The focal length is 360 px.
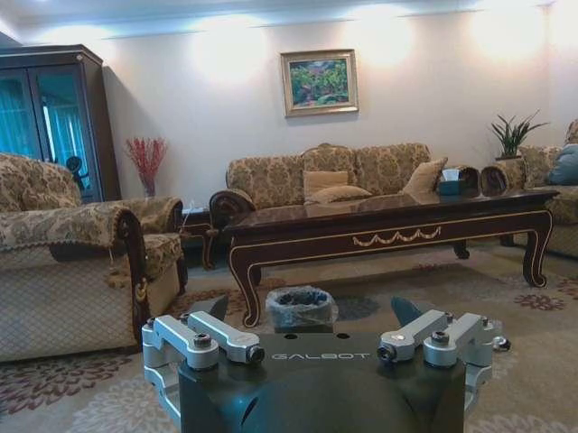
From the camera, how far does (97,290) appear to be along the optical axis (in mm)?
1547

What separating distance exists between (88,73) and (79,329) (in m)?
2.765

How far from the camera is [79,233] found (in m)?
1.374

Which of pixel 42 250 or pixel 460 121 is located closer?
pixel 42 250

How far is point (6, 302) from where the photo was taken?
1.524 meters

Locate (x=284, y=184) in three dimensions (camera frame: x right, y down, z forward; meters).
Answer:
(-0.099, -0.395, 3.590)

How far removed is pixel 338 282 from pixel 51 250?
1.643 m

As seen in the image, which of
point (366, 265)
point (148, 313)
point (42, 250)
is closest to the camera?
point (42, 250)

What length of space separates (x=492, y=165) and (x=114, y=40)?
3.804 meters

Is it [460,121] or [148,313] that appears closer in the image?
[148,313]

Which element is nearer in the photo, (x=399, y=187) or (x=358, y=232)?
(x=358, y=232)

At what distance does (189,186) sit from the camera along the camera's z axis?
3.832 m

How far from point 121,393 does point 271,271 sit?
1543 millimetres

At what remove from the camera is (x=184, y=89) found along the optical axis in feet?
12.268

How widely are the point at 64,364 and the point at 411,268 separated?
2119mm

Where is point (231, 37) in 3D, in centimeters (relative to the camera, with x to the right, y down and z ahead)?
(-65.7, -196.6, 373.2)

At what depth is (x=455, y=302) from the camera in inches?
72.84

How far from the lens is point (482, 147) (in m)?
4.088

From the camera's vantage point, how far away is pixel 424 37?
390.8cm

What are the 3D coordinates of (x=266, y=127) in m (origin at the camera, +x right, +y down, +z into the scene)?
(-0.292, -1.040, 3.855)

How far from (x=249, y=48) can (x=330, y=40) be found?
87.6 centimetres

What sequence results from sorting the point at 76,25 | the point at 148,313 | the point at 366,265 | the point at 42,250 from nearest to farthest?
the point at 42,250 → the point at 148,313 → the point at 366,265 → the point at 76,25

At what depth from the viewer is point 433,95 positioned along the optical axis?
397.9 cm
